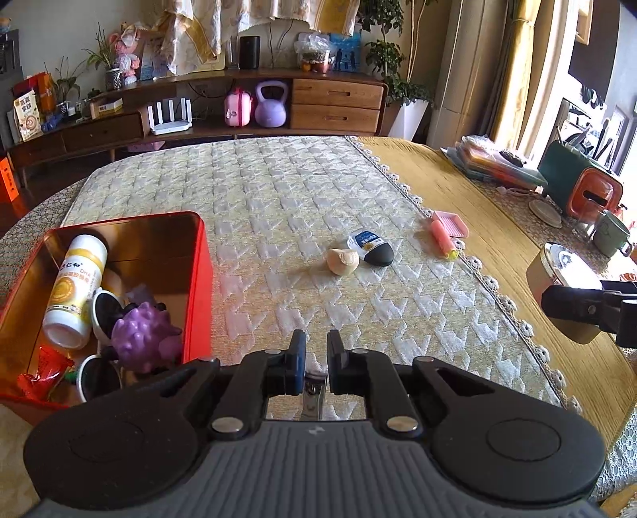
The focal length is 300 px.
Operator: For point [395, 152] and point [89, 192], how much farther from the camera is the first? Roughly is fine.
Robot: That's about 8 inches.
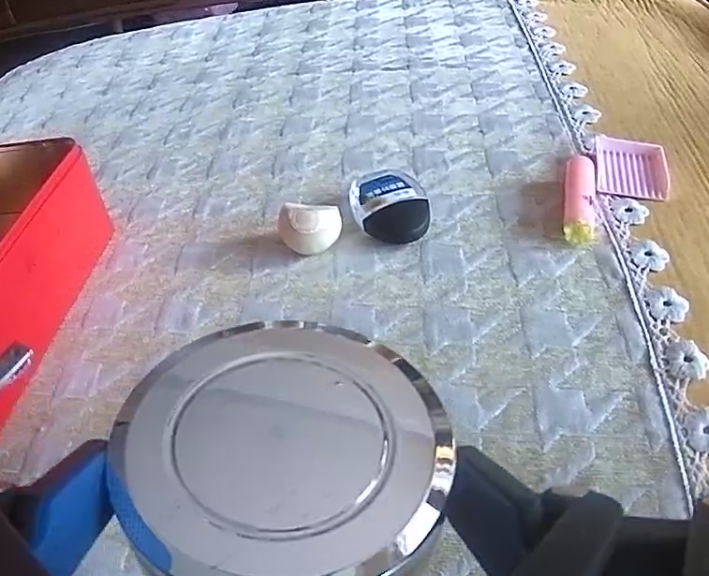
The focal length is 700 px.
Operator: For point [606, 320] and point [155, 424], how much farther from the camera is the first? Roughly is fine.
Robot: That's about 7 inches.
